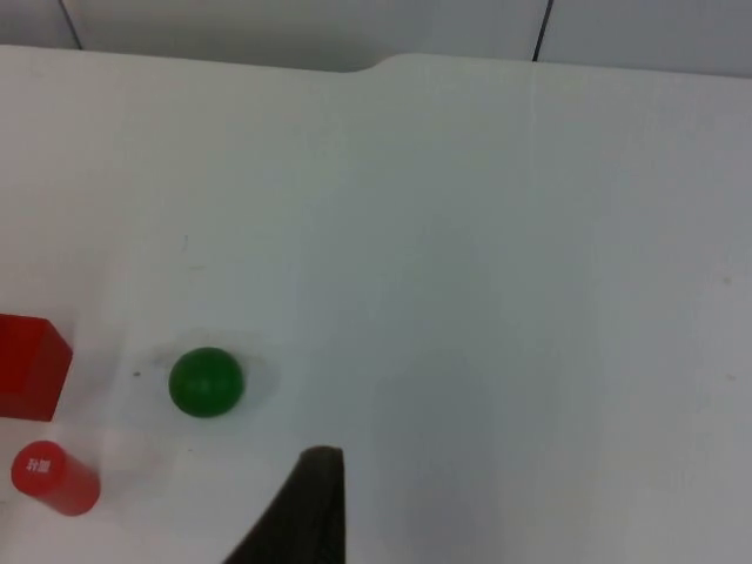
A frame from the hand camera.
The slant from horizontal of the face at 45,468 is 4°.
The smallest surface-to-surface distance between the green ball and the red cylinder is 5.8 centimetres.
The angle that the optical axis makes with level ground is 59°.
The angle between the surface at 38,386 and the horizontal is 89°.
